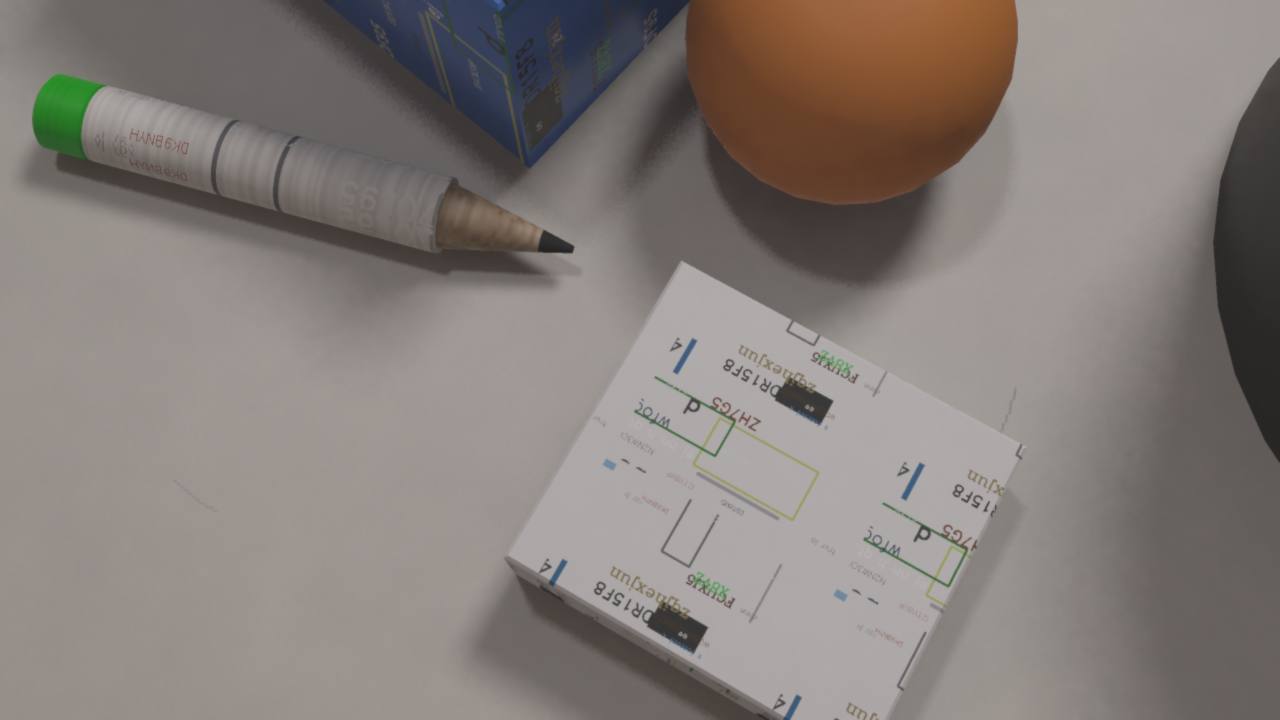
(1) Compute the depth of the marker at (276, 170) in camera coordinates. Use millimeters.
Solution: ~333 mm.
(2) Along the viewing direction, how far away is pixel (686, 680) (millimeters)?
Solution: ~319 mm.
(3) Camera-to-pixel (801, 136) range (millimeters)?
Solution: ~301 mm.
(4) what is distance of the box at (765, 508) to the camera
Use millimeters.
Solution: ~300 mm.
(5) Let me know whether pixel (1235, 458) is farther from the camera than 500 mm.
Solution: Nope.
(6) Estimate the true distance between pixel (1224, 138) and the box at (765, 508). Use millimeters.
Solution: ~158 mm.
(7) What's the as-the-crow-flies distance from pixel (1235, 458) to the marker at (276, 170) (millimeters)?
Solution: ~236 mm.
